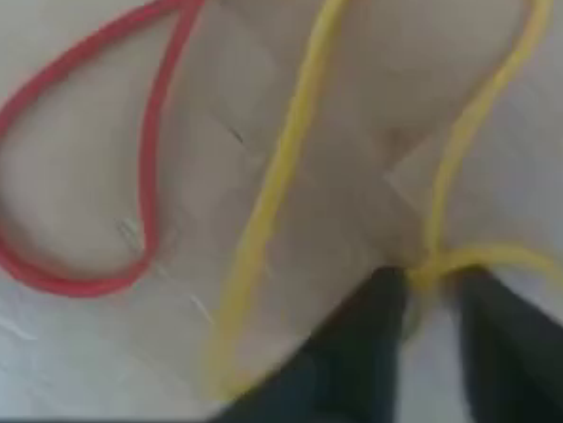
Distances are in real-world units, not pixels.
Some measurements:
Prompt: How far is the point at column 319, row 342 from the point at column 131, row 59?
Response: 0.046 m

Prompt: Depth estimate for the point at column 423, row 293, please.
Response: 0.099 m

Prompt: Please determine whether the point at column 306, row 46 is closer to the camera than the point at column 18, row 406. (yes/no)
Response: yes

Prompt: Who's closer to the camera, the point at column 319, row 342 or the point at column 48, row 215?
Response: the point at column 319, row 342

